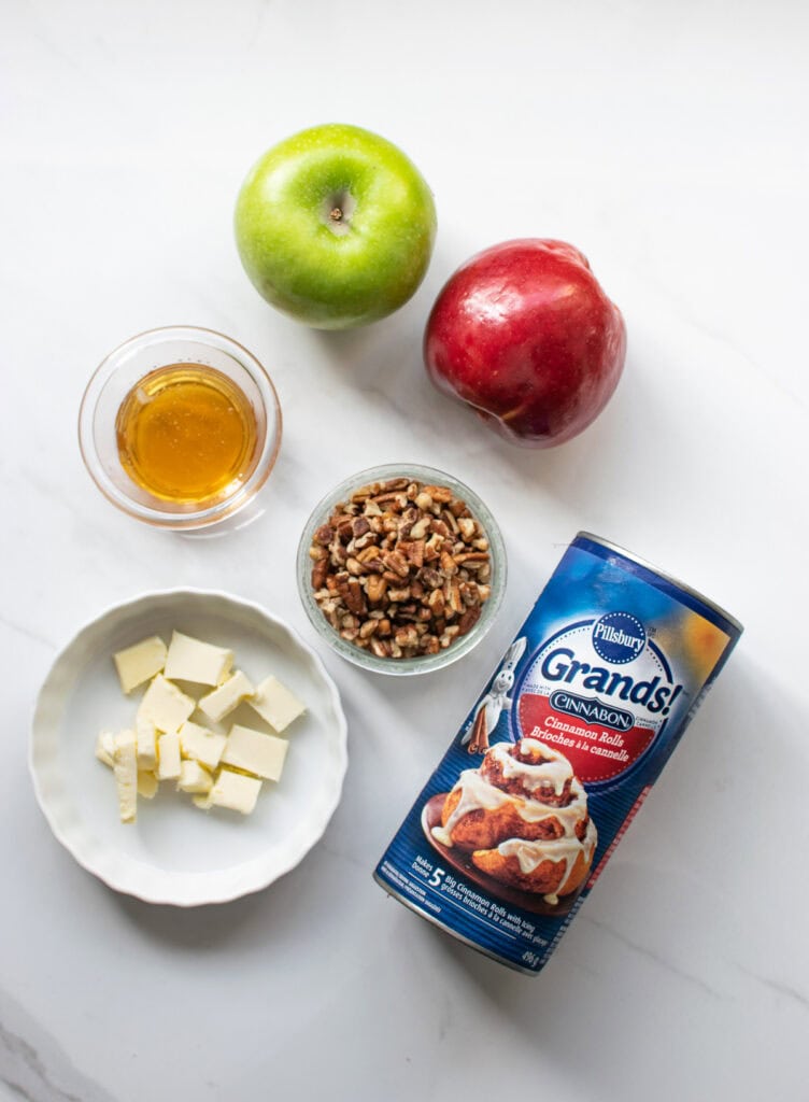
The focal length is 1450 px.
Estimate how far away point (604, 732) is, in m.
0.520
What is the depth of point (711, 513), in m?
0.598
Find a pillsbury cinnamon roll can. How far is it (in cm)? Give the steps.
Location: (556, 753)
Endpoints: (451, 932), (666, 576)
Size in the image = √((666 − 451)² + (932 − 576)²) = 416 px
Physical size ≈ 15.1 cm
Distance = focal length × physical size ÷ size in the image = 1450 × 15.1 ÷ 416 = 52.6 cm
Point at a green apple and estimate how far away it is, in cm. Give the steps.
Location: (335, 227)
Endpoints: (298, 135), (372, 320)
Size in the image = √((372 − 298)² + (320 − 135)²) = 199 px
Physical size ≈ 7.4 cm
Distance = focal length × physical size ÷ size in the image = 1450 × 7.4 ÷ 199 = 53.9 cm
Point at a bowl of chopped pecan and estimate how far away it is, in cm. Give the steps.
Location: (401, 568)
Endpoints: (353, 476), (450, 661)
Size in the image = √((450 − 353)² + (661 − 476)²) = 209 px
Physical size ≈ 8.1 cm
Distance = focal length × physical size ÷ size in the image = 1450 × 8.1 ÷ 209 = 56.2 cm
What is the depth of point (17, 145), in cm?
58.8
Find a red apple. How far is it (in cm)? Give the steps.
Location: (528, 341)
Endpoints: (476, 256), (581, 429)
Size in the image = √((581 − 476)² + (429 − 256)²) = 202 px
Physical size ≈ 7.7 cm
Distance = focal length × physical size ÷ size in the image = 1450 × 7.7 ÷ 202 = 55.3 cm
